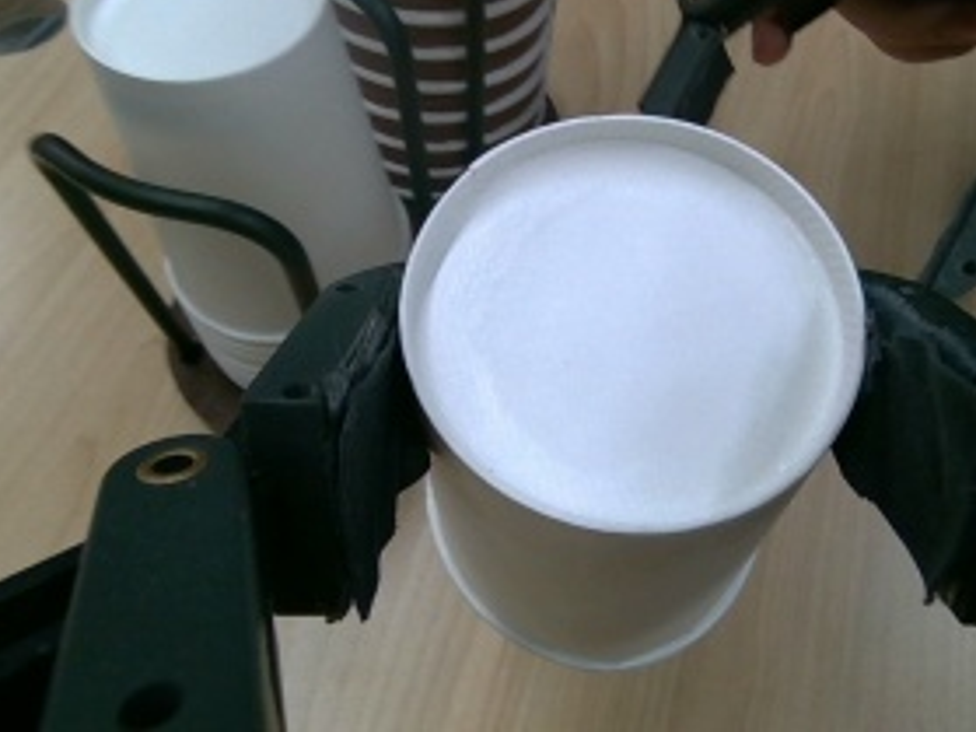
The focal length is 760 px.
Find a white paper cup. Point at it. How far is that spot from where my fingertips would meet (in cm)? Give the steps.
Where the fingertips would meet: pixel (610, 362), depth ≈ 11.4 cm
White paper cup: pixel (634, 306), depth ≈ 9.2 cm
Ahead = object depth - fingertip depth = 9.2 - 11.4 = -2.2 cm
Right of the fingertips ≈ 0.1 cm
Down from the fingertips ≈ -0.8 cm
Straight-line distance = sqrt(ahead^2 + right^2 + down^2) = sqrt((-2.2)^2 + 0.1^2 + (-0.8)^2) = 2.3 cm
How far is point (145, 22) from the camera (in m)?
0.166
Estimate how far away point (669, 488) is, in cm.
8.0
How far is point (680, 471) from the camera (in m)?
0.081
